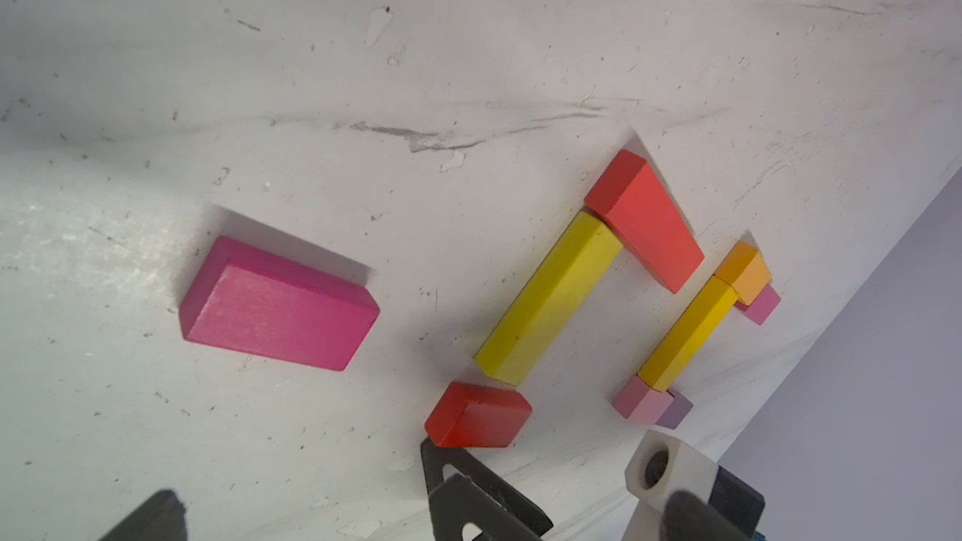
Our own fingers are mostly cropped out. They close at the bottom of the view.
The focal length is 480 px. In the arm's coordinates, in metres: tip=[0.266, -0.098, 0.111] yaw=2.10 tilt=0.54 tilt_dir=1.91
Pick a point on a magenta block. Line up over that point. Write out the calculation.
Magenta block: at (277, 305)
Spot straight below the gripper: (300, 290)
Offset right in the image ≈ -0.007 m
Offset up in the image ≈ -0.003 m
Image right, in the arm's axes = (cos(yaw), sin(yaw)) = (cos(2.10), sin(2.10)) = (-0.505, 0.863)
Image up, in the arm's axes = (-sin(yaw), cos(yaw)) = (-0.863, -0.505)
Move = offset right × image right + offset up × image up = -0.007 × (-0.505, 0.863) + (-0.003) × (-0.863, -0.505) = (0.006, -0.005) m
New position = tip + move = (0.266, -0.098) + (0.006, -0.005) = (0.272, -0.103) m
Distance to move = √(0.006² + (-0.005)²) = 0.008 m
Lined up before moving (within 0.02 m)? 0.008 < 0.02, so yes
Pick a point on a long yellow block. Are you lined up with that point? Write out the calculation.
Long yellow block: at (547, 295)
Spot straight below the gripper: (300, 290)
Offset right in the image ≈ 0.115 m
Offset up in the image ≈ -0.049 m
Image right, in the arm's axes = (cos(yaw), sin(yaw)) = (cos(2.10), sin(2.10)) = (-0.505, 0.863)
Image up, in the arm's axes = (-sin(yaw), cos(yaw)) = (-0.863, -0.505)
Move = offset right × image right + offset up × image up = 0.115 × (-0.505, 0.863) + (-0.049) × (-0.863, -0.505) = (-0.016, 0.124) m
New position = tip + move = (0.266, -0.098) + (-0.016, 0.124) = (0.250, 0.026) m
Distance to move = √((-0.016)² + 0.124²) = 0.125 m
Lined up (within 0.02 m)? 0.125 ≥ 0.02, so no
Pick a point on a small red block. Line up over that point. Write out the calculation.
Small red block: at (478, 416)
Spot straight below the gripper: (300, 290)
Offset right in the image ≈ 0.080 m
Offset up in the image ≈ -0.111 m
Image right, in the arm's axes = (cos(yaw), sin(yaw)) = (cos(2.10), sin(2.10)) = (-0.505, 0.863)
Image up, in the arm's axes = (-sin(yaw), cos(yaw)) = (-0.863, -0.505)
Move = offset right × image right + offset up × image up = 0.080 × (-0.505, 0.863) + (-0.111) × (-0.863, -0.505) = (0.055, 0.125) m
New position = tip + move = (0.266, -0.098) + (0.055, 0.125) = (0.321, 0.027) m
Distance to move = √(0.055² + 0.125²) = 0.137 m
Lined up before moving (within 0.02 m)? 0.137 ≥ 0.02, so no
